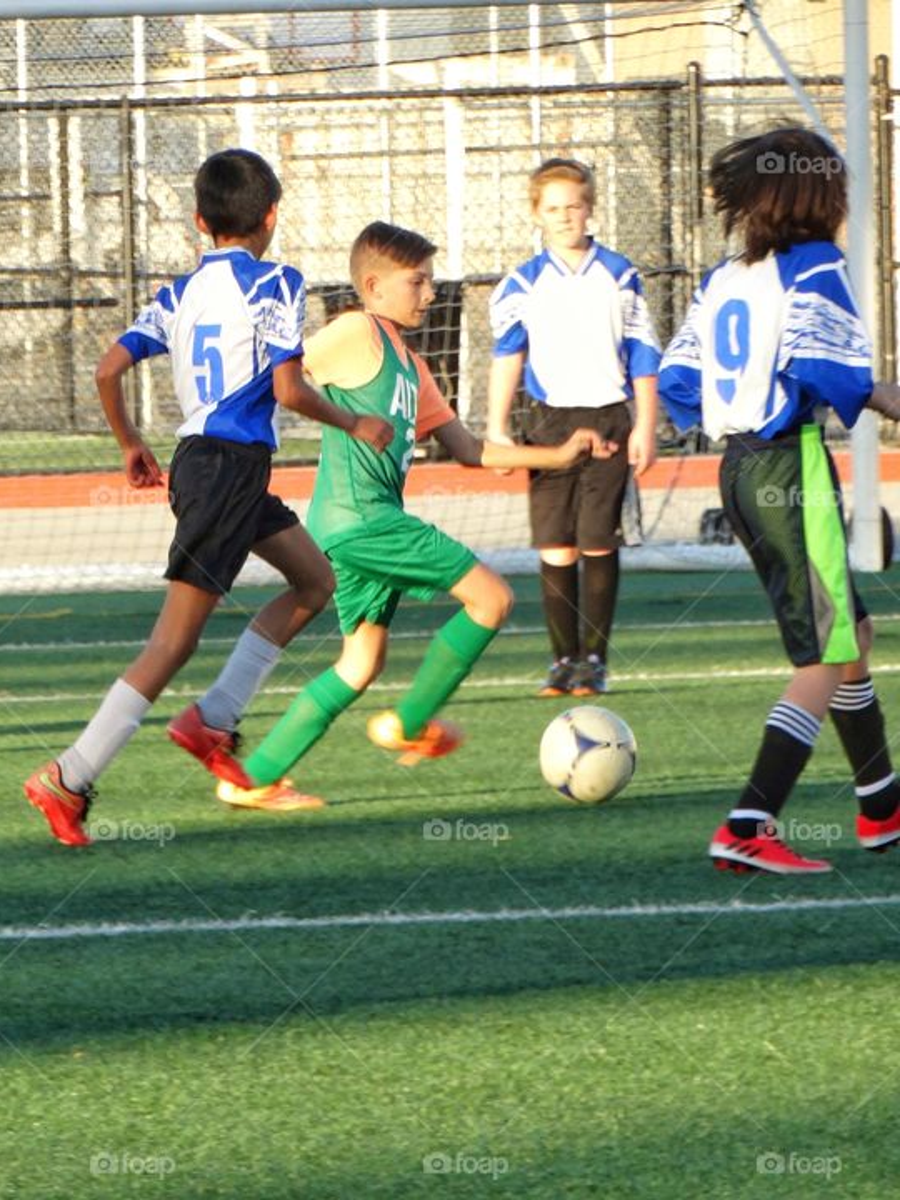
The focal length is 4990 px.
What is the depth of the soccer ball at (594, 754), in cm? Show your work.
Opposite edges: (588, 704), (588, 804)
True size ≈ 27.4 cm
Size in pixels = 804 - 704 = 100 px
Distance from the camera = focal length * true size / size in pixels = 4990 * 27.4 / 100 = 1367.3 cm
